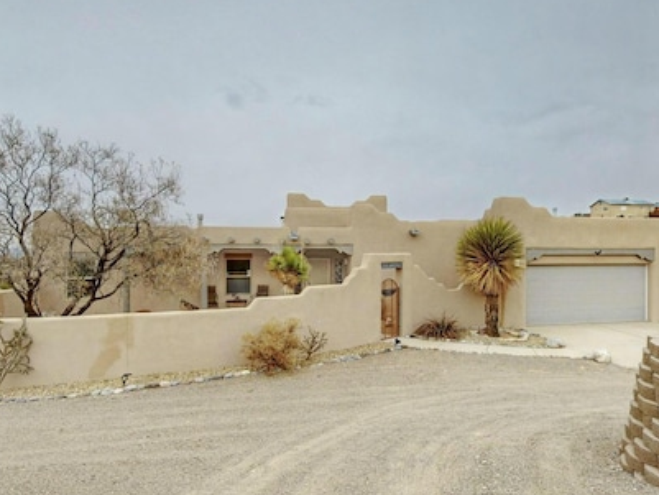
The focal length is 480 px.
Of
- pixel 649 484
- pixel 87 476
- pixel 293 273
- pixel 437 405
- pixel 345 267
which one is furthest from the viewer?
pixel 345 267

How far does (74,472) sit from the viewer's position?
20.9 feet

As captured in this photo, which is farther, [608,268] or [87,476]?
[608,268]

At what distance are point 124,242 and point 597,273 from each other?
15845 mm

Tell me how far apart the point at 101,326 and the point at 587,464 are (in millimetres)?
9608

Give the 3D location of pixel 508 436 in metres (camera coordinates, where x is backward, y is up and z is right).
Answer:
(-6.60, -2.76, 2.61)

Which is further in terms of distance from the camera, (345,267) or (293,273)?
(345,267)

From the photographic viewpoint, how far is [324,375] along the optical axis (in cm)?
1071

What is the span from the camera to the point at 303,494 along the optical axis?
5289 millimetres

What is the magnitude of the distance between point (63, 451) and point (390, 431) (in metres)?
4.53

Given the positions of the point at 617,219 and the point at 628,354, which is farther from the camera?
the point at 617,219

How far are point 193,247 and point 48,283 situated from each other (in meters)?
4.39

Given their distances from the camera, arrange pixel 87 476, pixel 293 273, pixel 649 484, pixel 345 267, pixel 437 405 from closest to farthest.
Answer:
pixel 649 484
pixel 87 476
pixel 437 405
pixel 293 273
pixel 345 267

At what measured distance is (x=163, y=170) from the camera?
14.6m

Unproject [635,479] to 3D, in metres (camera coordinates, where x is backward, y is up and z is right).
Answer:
(-4.91, -2.63, 3.45)

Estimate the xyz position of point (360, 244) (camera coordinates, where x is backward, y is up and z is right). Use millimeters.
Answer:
(-17338, 102, 1210)

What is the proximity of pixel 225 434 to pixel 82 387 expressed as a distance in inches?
176

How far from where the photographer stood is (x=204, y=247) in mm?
16762

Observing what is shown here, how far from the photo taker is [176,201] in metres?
14.9

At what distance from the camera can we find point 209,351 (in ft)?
37.1

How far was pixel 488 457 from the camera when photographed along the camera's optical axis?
5867mm

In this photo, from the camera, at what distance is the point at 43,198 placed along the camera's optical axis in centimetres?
1364

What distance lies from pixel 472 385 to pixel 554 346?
5146 millimetres
